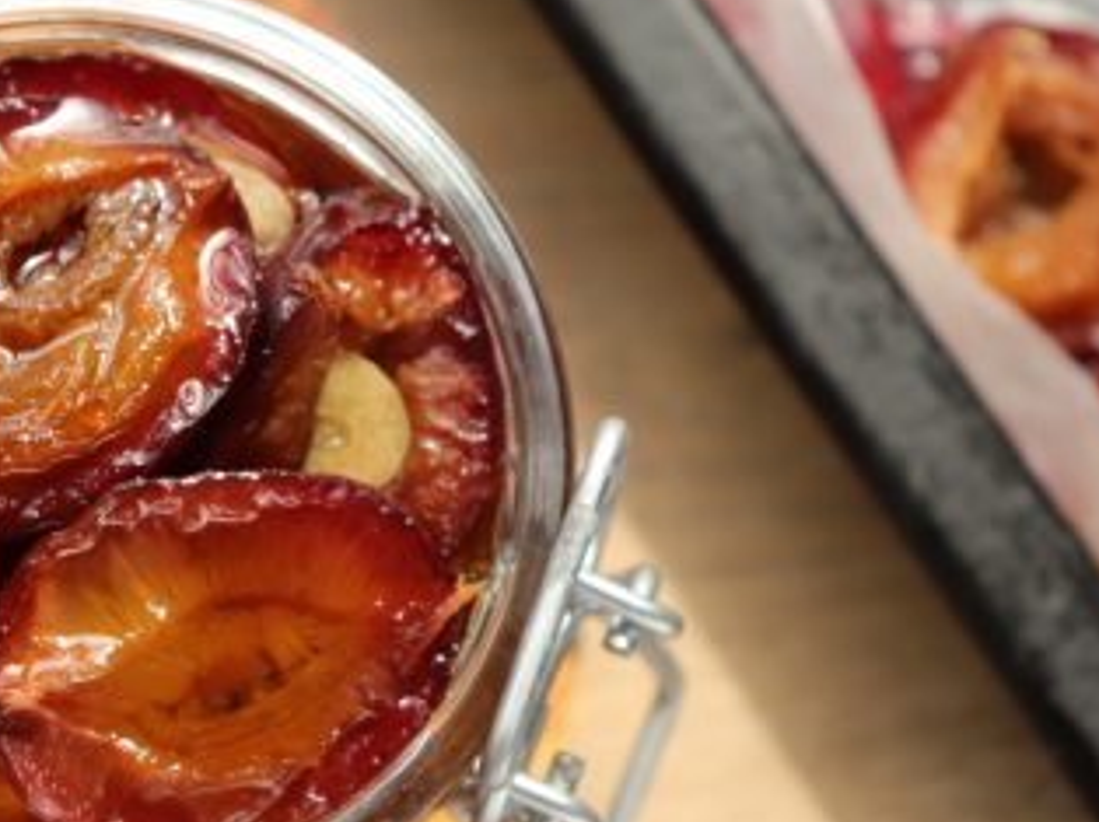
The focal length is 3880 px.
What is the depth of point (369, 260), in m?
0.37
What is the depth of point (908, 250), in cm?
45.5
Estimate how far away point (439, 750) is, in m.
0.36
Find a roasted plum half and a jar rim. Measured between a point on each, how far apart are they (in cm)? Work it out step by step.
Roasted plum half: pixel (215, 666), depth ≈ 35.6 cm
Jar rim: pixel (271, 82), depth ≈ 38.9 cm
Offset in the image plane ≈ 5.7 cm
Depth offset = 38.9 − 35.6 = 3.3 cm
Distance = √(offset in the image plane² + depth offset²) = √(5.7² + 3.3²) = 6.6 cm
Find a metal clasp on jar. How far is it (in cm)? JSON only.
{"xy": [530, 687], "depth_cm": 36.0}
